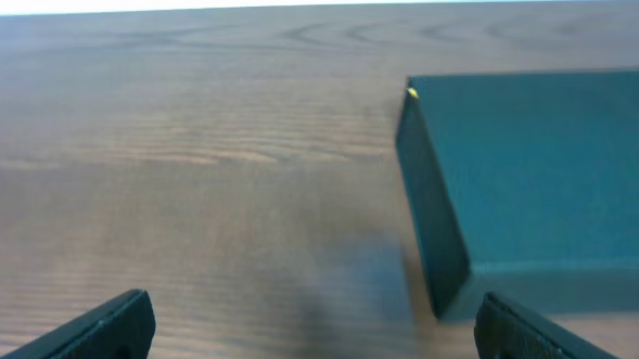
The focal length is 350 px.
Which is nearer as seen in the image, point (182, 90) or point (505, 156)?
point (505, 156)

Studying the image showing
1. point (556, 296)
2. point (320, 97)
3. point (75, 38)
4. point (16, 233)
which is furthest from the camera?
point (75, 38)

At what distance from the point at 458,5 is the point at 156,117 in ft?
1.617

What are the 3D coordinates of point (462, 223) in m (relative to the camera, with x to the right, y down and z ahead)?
(0.084, 0.026, 0.209)

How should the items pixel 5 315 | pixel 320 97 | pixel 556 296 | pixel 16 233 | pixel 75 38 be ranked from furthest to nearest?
pixel 75 38
pixel 320 97
pixel 16 233
pixel 5 315
pixel 556 296

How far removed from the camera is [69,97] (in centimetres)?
42.7

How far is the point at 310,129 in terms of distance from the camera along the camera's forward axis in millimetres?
386

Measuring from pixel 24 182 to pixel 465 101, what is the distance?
0.416m

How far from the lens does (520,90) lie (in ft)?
0.941

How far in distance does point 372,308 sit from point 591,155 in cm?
18.4

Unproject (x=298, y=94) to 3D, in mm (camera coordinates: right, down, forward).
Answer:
(-25, -101, 425)

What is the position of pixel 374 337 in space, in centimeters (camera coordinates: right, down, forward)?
(3.9, 11.2, 24.6)

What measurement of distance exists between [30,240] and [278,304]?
0.227 m

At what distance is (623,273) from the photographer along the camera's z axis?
7.87 inches

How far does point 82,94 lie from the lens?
1.412 feet

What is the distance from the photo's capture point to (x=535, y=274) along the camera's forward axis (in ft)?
0.642

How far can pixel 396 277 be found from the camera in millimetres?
275

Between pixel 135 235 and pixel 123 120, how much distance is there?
165mm

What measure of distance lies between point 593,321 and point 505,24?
446 mm

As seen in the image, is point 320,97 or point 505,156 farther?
point 320,97

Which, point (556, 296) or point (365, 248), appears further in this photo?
point (365, 248)

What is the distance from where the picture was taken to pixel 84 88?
0.439m

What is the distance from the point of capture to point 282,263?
0.283 m
